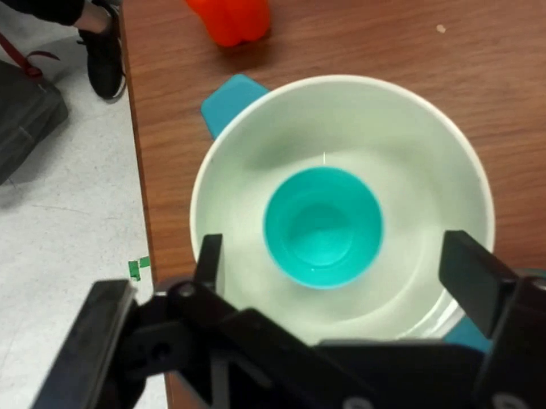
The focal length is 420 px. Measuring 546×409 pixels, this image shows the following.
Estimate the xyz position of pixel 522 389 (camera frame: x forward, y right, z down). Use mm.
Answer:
(74, 43, 32)

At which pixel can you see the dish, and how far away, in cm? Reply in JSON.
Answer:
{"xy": [425, 165], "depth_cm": 20.2}

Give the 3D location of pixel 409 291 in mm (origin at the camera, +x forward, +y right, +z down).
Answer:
(215, 69, 44)

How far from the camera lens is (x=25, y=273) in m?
1.036

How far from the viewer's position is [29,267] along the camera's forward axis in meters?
1.038

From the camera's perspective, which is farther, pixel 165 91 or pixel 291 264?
pixel 165 91

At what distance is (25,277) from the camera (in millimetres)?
1035

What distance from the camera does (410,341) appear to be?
101 mm

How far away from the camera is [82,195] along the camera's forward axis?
3.430 feet

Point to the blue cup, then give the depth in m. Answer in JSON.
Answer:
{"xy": [323, 227], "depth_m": 0.224}

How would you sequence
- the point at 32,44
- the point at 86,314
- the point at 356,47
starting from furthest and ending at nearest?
the point at 32,44, the point at 356,47, the point at 86,314

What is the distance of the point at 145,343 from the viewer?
0.109 meters

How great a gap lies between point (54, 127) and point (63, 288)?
0.402 meters

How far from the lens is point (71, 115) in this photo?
3.524 feet

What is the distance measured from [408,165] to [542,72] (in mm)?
100

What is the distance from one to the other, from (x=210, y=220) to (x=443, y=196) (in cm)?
11.2

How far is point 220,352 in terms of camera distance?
9.2cm

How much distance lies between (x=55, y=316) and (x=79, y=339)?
107.5cm

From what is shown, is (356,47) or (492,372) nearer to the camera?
(492,372)
